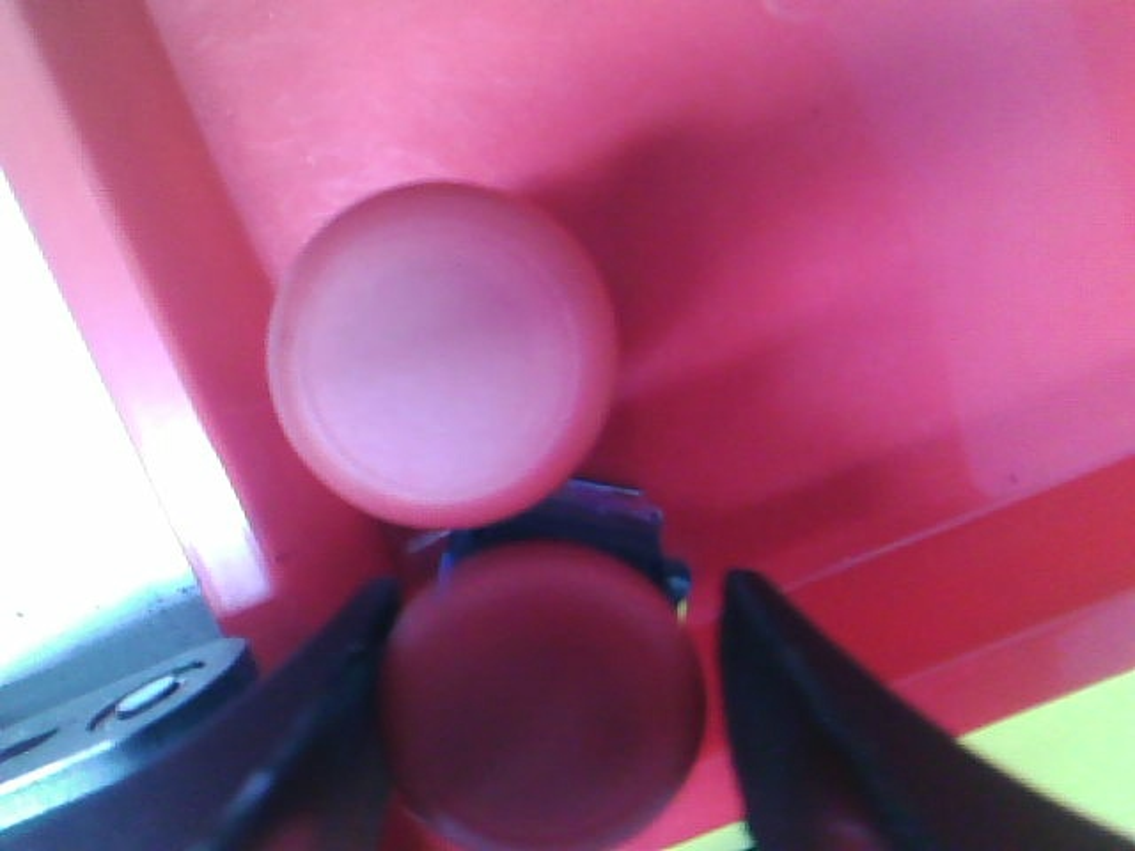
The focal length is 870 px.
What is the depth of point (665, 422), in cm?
17.4
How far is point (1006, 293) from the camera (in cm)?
17.2
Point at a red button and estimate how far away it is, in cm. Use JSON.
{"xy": [444, 351], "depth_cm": 9.5}
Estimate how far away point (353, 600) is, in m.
0.11
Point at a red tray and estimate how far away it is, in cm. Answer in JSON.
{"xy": [852, 231], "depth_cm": 17.1}
